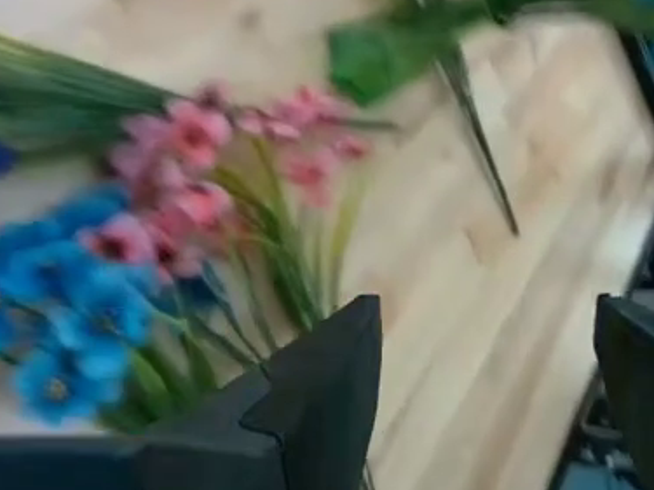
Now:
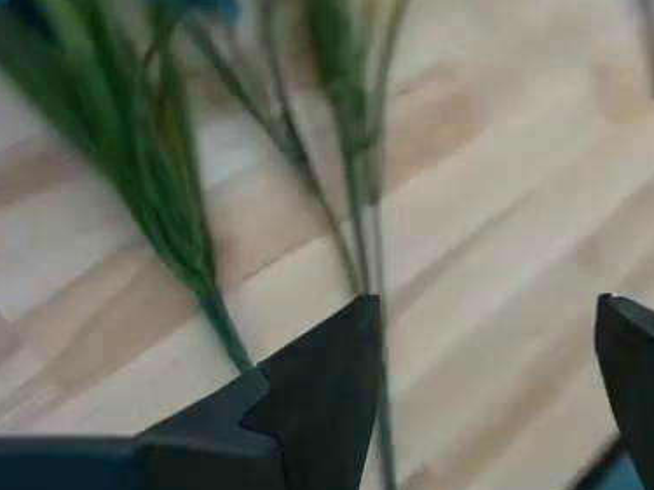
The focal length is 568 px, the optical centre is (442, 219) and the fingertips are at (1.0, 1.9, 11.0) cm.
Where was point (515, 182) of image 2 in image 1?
[434, 335]
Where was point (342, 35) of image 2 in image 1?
[306, 291]
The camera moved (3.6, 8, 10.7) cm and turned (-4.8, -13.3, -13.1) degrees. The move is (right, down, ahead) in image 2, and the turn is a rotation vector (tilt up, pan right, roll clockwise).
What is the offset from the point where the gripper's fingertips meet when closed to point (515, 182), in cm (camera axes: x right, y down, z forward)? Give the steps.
In image 1: (434, 335)
Lens distortion: small
Corrected for the turn = (434, 335) rotated by (4.8, 13.3, 13.1) degrees = (545, 298)
Parallax in y = 298 - 182 = 116 px
Pixels from centre = 298 - 219 = 79 px
Depth = (focal length * move down - pixels from centre * move ahead) / parallax = (568 * 8 - 79 * 10.7) / 116 = (4544 - 845.3) / 116 = 3698.7 / 116 = 31.9 cm
Right of the camera = (x - centre x) * depth / focal length = (515 - 442) * 31.9 / 568 = 4.1 cm
Down from the camera = (y - centre y) * depth / focal length = (182 - 219) * 31.9 / 568 = -2.1 cm
From the fingertips = (right, down, depth) - fingertips = (4.1, -2.1, 31.9) - (1.0, 1.9, 11.0) = (3.1, -4.0, 20.9) cm
Between the fingers? no
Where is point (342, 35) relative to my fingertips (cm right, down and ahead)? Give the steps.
In image 1: (306, 291)
Lens distortion: small
Corrected for the turn = (306, 291) rotated by (4.8, 13.3, 13.1) degrees = (433, 225)
Parallax in y = 225 - 35 = 190 px
Pixels from centre = 225 - 219 = 6 px
Depth = (focal length * move down - pixels from centre * move ahead) / parallax = (568 * 8 - 6 * 10.7) / 190 = (4544 - 64.2) / 190 = 4479.8 / 190 = 23.6 cm
Right of the camera = (x - centre x) * depth / focal length = (342 - 442) * 23.6 / 568 = -4.2 cm
Down from the camera = (y - centre y) * depth / focal length = (35 - 219) * 23.6 / 568 = -7.6 cm
From the fingertips = (right, down, depth) - fingertips = (-4.2, -7.6, 23.6) - (1.0, 1.9, 11.0) = (-5.2, -9.5, 12.6) cm
Between the fingers? no
